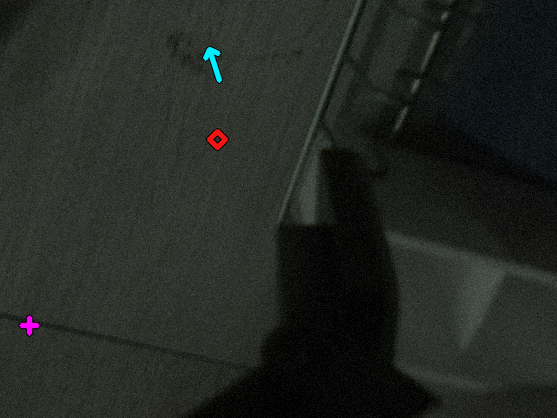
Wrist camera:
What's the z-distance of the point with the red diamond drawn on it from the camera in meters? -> 0.344m
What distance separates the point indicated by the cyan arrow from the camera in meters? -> 0.327m
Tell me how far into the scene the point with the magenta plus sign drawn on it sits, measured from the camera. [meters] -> 0.374m
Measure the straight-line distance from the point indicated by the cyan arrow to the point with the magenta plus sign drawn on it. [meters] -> 0.143m
